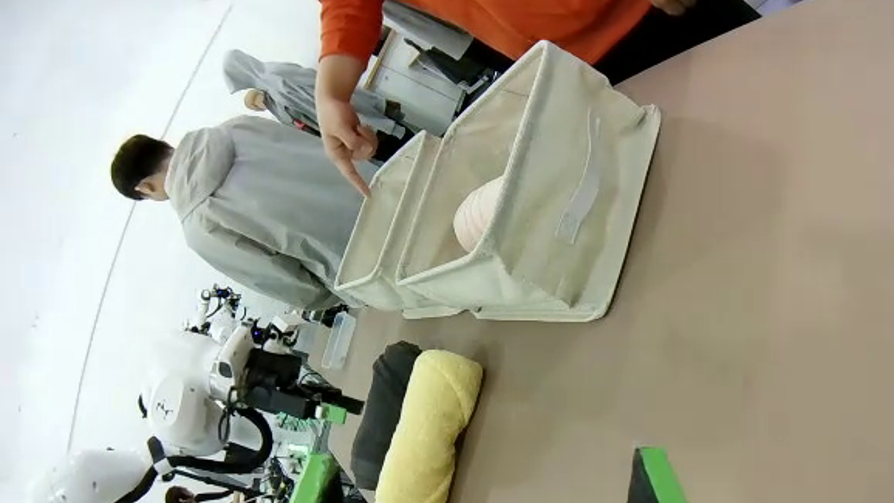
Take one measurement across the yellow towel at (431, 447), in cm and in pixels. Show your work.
True span ≈ 6.9 cm
Edges: (394, 437), (453, 454)
Apparent span = √((453 - 394)² + (454 - 437)²) = 61 px
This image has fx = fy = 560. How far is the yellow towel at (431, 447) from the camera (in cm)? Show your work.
Distance from the camera = focal length · true span / apparent span = 560 · 6.9 / 61 = 63.3 cm
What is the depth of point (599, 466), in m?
0.42
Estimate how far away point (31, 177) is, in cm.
363.9
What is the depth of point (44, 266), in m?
3.78
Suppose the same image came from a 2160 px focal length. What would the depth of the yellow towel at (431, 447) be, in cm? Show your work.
Distance from the camera = focal length · true span / apparent span = 2160 · 6.9 / 61 = 244.3 cm
